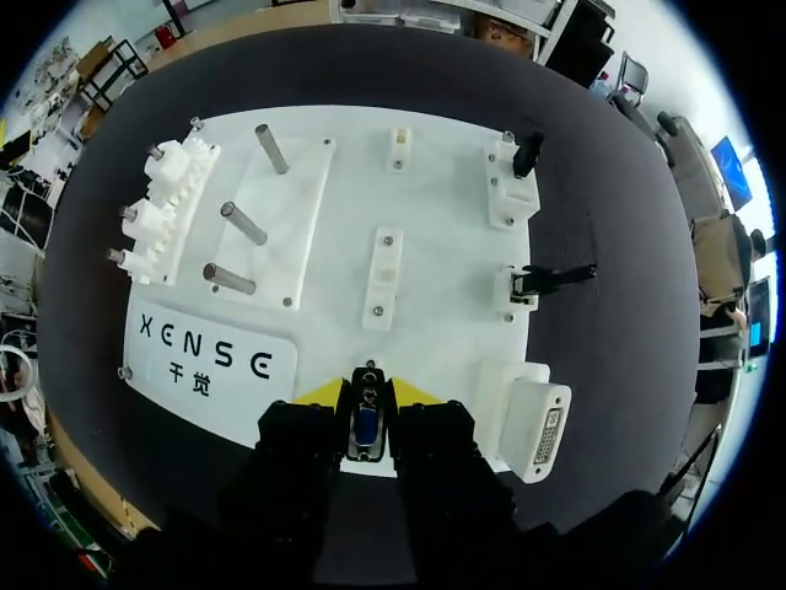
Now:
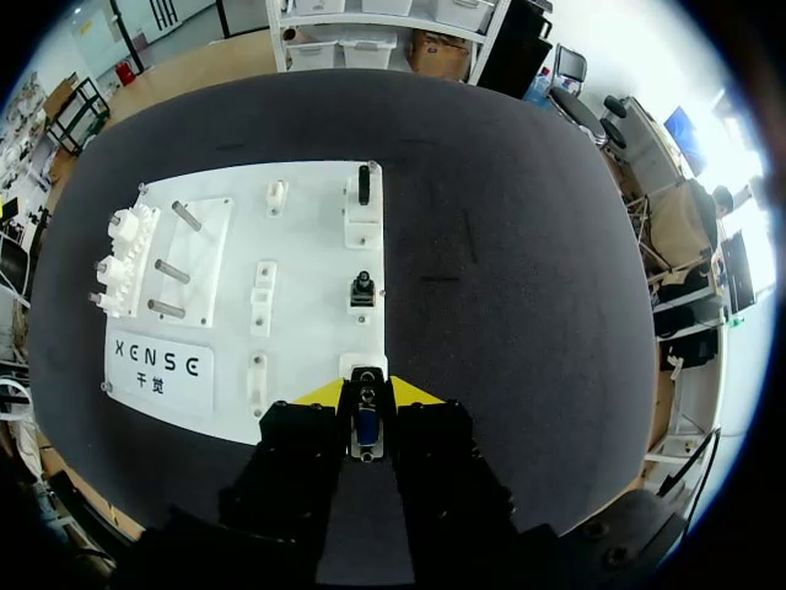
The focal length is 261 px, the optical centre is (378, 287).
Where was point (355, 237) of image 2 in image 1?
[501, 215]
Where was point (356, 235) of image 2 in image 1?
[502, 213]
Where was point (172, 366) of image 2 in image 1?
[227, 361]
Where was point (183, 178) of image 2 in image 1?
[256, 113]
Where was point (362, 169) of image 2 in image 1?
[537, 134]
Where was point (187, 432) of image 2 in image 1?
[235, 445]
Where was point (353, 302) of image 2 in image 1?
[512, 297]
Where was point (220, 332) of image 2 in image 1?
[310, 319]
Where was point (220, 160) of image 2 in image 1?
[307, 99]
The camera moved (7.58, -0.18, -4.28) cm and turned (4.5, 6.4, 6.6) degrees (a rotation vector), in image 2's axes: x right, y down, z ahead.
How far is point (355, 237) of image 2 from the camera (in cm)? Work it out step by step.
Match in image 1: (501, 215)
Lens distortion: too large to triangulate
Depth by eye ≈ 20.3 cm
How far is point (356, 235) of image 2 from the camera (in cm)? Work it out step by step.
Match in image 1: (502, 213)
Lens distortion: too large to triangulate
Depth by eye ≈ 20.1 cm
